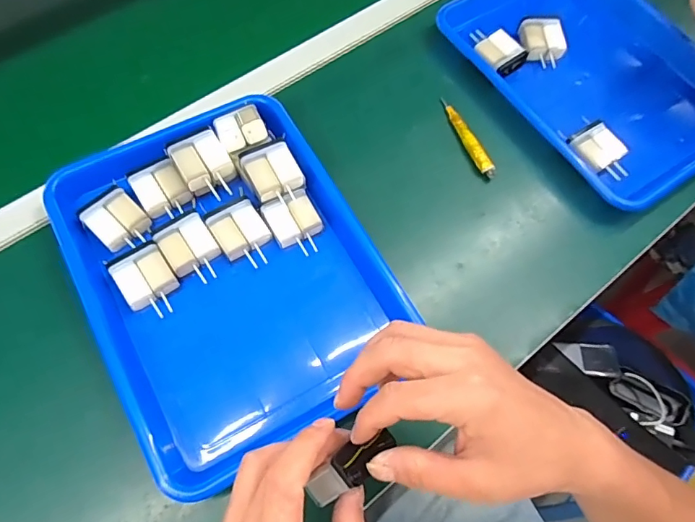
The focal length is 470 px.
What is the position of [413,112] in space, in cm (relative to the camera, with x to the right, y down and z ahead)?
(7.6, -17.2, 55.5)

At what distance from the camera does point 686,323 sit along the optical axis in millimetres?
913

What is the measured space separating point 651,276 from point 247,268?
3.372 ft

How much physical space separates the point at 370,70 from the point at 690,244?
0.639 meters

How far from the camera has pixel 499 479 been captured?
243mm

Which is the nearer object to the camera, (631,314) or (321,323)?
(321,323)

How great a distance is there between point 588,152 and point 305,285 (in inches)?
13.65

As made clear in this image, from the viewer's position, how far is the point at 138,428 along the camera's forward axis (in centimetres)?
36.1

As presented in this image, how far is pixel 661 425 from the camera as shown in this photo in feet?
2.293

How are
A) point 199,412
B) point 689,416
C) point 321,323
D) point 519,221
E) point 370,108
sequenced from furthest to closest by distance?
point 689,416, point 370,108, point 519,221, point 321,323, point 199,412

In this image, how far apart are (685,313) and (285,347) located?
83.9cm

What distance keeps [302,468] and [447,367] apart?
9.6 centimetres

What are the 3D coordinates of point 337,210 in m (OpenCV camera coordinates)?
(-0.010, -0.048, 0.454)

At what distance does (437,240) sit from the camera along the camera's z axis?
497 mm

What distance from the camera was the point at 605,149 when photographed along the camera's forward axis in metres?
0.527

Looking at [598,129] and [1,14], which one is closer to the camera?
[598,129]

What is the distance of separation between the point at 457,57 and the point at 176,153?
1.140 ft

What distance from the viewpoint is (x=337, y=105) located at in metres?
0.556

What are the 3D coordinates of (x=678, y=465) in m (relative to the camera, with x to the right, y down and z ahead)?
(0.470, 0.292, 0.666)

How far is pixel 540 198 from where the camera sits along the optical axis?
517mm

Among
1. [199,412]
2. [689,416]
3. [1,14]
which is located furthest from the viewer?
[1,14]

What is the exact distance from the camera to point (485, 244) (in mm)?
490

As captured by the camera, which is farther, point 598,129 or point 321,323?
point 598,129
